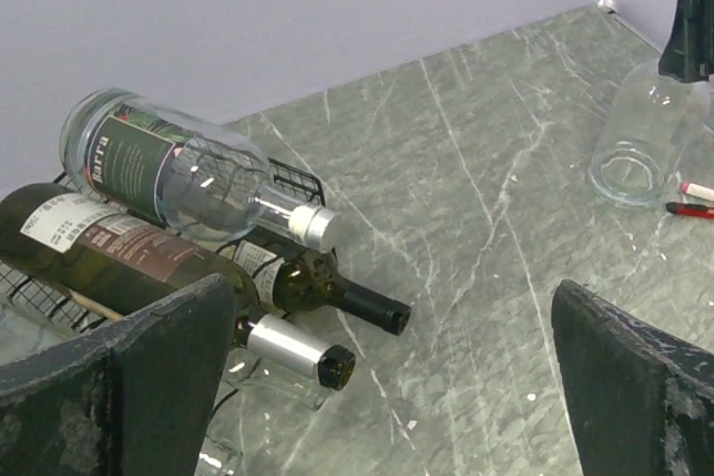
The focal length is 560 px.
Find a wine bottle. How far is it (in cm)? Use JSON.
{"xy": [300, 281], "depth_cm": 50.4}
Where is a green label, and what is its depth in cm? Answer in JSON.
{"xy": [137, 140], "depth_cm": 42.3}
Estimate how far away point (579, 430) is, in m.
0.125
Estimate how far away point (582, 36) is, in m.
0.848
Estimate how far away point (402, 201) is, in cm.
64.4
